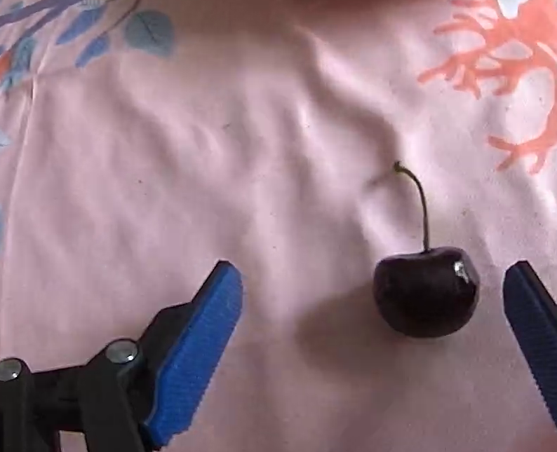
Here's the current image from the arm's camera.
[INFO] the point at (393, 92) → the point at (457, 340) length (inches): 3.9
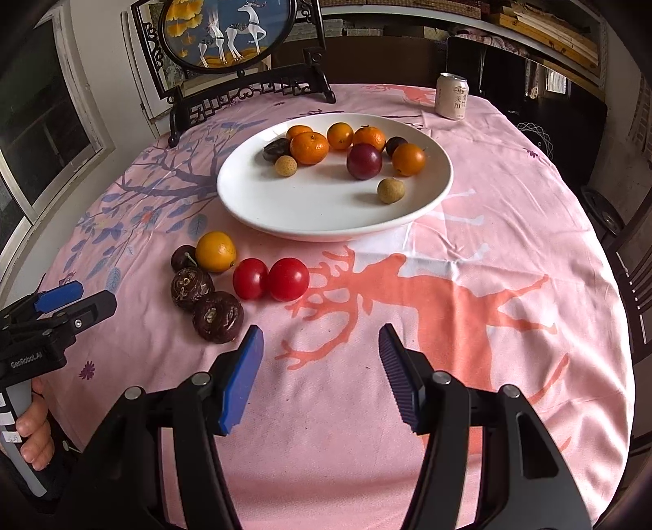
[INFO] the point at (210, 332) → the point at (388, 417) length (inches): 5.2
